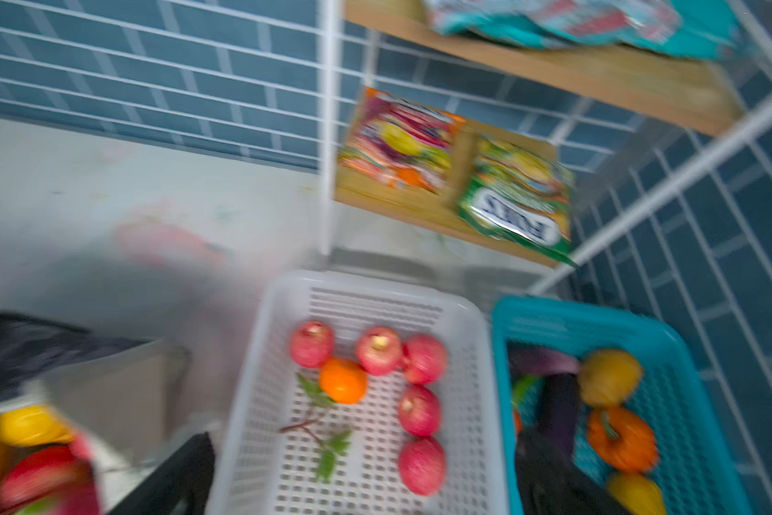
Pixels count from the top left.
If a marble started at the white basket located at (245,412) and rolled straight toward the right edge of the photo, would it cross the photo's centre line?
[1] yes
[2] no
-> 1
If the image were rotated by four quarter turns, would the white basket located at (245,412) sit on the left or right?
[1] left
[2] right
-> 1
